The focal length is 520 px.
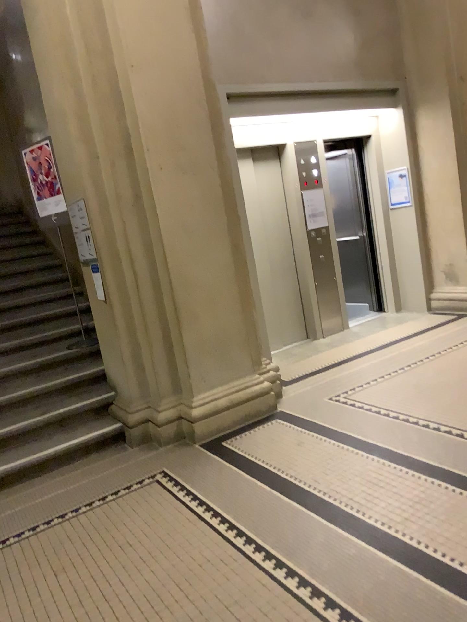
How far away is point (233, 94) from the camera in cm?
479

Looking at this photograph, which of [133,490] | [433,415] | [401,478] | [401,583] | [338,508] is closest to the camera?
[401,583]

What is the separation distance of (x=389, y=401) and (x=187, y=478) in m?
1.55

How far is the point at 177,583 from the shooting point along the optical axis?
216 centimetres

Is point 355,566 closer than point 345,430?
Yes

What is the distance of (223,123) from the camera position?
3896mm

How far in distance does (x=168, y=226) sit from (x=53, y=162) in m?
1.34

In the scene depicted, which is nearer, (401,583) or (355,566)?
(401,583)

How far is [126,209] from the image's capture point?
3598mm

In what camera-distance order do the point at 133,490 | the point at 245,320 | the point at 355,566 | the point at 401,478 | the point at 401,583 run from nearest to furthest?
the point at 401,583
the point at 355,566
the point at 401,478
the point at 133,490
the point at 245,320

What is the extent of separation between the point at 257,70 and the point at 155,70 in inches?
70.3

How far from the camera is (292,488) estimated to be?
2.73 meters

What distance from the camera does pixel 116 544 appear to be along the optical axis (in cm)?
252

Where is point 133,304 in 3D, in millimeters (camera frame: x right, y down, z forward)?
(-707, -3, 3699)

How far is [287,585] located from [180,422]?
180 centimetres

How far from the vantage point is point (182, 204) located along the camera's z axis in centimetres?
360

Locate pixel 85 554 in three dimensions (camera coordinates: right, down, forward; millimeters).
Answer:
(-709, 1204, 2484)

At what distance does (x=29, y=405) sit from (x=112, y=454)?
84cm

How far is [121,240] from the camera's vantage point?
3.63 m

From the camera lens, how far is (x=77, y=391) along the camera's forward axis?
4.24 metres

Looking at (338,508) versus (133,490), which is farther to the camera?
(133,490)

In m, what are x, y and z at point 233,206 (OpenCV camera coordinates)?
(0.01, -0.74, 3.92)

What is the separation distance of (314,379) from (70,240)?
246 centimetres
